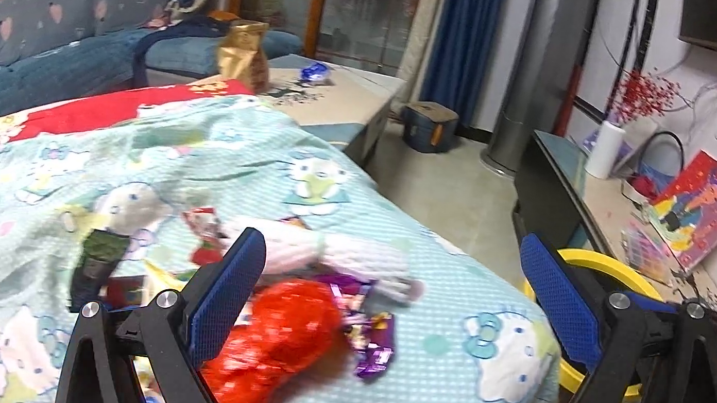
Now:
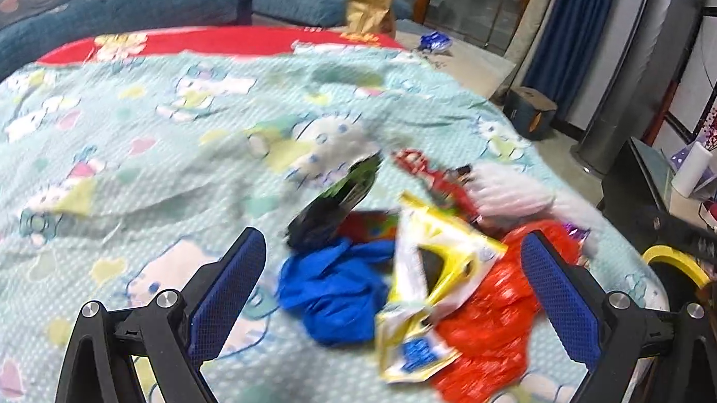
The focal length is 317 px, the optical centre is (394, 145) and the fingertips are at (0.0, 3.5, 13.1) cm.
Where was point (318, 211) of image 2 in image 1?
[77, 282]
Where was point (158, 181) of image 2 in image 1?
[4, 259]
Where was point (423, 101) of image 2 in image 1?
[226, 152]
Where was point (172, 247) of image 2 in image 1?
[17, 312]
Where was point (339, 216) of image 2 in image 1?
[95, 285]
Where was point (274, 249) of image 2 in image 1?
[64, 312]
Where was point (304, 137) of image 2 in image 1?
[102, 209]
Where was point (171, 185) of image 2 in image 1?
[11, 262]
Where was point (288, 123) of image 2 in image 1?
[89, 198]
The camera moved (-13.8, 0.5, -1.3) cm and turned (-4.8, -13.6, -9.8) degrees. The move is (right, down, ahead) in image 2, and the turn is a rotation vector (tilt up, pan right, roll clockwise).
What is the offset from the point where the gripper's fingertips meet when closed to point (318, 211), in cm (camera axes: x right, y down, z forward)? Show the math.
Match in image 1: (77, 282)
Lens distortion: too large to triangulate
Depth ≈ 16.9 cm
Right of the camera ≈ -4.2 cm
Down from the camera ≈ 3.7 cm
From the fingertips = (right, down, depth) − fingertips = (-4.2, 3.7, 16.9) − (0.0, 3.5, 13.1) = (-4.2, 0.2, 3.8) cm
If I closed now, would that point be between the fingertips? no
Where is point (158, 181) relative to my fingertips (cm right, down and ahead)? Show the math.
Match in image 1: (4, 259)
Lens distortion: too large to triangulate
Depth ≈ 17.0 cm
Right of the camera ≈ -15.9 cm
Down from the camera ≈ 2.4 cm
From the fingertips = (right, down, depth) − fingertips = (-15.9, 2.4, 17.0) − (0.0, 3.5, 13.1) = (-15.9, -1.1, 3.9) cm
If I closed now, would that point be between the fingertips? no
